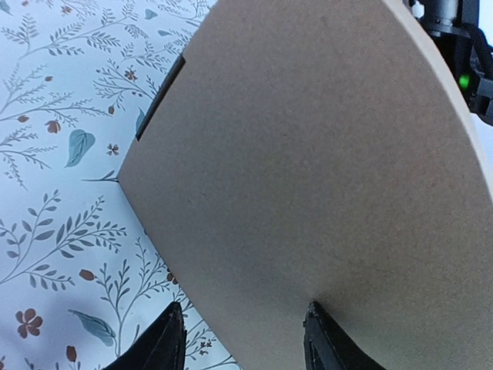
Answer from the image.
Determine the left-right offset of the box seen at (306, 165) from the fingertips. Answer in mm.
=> right 19
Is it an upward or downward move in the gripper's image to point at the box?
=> up
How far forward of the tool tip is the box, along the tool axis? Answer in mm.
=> 13
